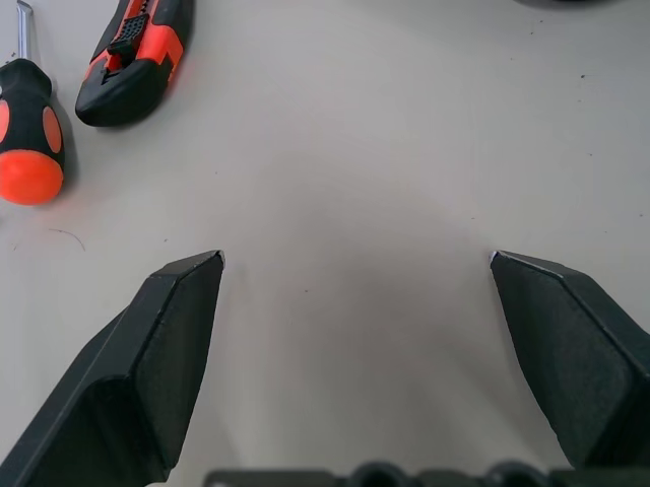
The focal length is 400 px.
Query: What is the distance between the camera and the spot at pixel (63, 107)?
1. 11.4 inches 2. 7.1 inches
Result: 2. 7.1 inches
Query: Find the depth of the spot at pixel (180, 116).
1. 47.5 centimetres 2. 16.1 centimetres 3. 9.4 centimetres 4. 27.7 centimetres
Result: 2. 16.1 centimetres
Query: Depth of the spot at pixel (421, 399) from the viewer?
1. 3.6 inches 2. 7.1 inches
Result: 1. 3.6 inches
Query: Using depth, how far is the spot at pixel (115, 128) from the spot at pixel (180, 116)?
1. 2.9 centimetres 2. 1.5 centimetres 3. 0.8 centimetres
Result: 1. 2.9 centimetres
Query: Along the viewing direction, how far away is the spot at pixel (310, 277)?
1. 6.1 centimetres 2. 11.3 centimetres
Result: 2. 11.3 centimetres
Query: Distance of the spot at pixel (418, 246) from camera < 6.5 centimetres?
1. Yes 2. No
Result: 2. No
